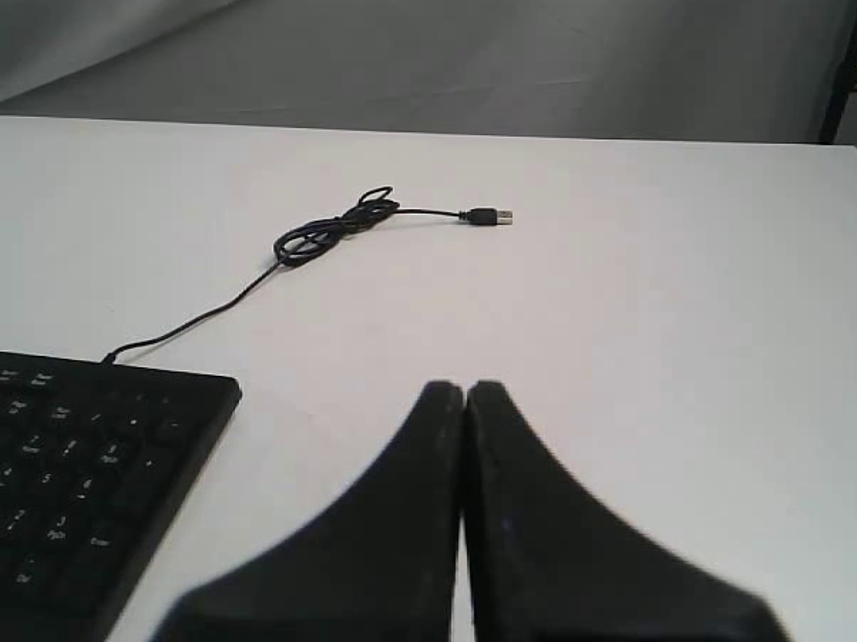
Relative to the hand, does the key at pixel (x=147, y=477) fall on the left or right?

Left

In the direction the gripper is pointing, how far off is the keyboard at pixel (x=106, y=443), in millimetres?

Approx. 178 millimetres

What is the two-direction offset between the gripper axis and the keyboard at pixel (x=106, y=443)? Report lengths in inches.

6.3 inches left, then 4.5 inches down

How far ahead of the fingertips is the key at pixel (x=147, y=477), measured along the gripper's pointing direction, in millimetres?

Approx. 159 millimetres

